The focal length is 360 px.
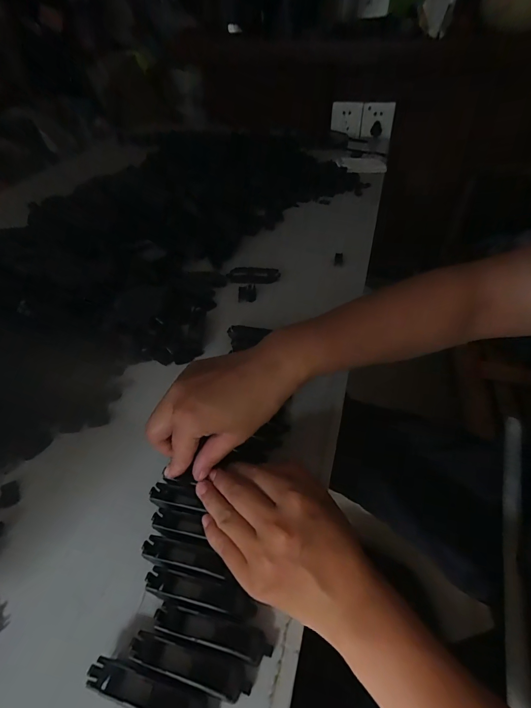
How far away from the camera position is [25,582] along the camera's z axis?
25.9 centimetres

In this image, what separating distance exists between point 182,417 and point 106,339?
0.213 metres

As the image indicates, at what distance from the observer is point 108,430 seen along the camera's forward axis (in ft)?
1.150

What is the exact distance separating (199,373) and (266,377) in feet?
0.161

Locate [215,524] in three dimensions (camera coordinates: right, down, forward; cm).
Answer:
(-3.5, 12.0, 25.4)

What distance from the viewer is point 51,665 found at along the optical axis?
8.88 inches

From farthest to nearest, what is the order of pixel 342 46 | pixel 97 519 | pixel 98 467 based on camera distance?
pixel 342 46 → pixel 98 467 → pixel 97 519

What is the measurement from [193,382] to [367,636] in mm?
194

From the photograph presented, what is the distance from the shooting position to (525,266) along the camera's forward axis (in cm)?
26.3

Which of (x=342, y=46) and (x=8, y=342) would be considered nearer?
(x=8, y=342)

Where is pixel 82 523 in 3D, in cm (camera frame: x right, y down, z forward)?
(-14.5, 13.5, 28.7)

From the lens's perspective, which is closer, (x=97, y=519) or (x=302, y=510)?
(x=302, y=510)

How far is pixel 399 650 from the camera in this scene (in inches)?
8.46

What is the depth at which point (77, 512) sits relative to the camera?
0.293 meters

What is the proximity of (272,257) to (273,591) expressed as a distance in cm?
42.9

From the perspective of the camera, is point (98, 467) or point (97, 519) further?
point (98, 467)

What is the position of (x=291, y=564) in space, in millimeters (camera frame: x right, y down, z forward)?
(16, 128, 220)

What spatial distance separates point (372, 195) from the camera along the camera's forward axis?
2.447 feet

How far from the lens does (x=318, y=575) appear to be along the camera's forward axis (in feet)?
0.745

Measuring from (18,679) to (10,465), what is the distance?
16.2 centimetres

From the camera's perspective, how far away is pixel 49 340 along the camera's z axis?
38.7 centimetres

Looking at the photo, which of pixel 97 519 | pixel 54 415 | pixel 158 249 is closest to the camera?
pixel 97 519

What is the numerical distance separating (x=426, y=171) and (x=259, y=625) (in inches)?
60.55
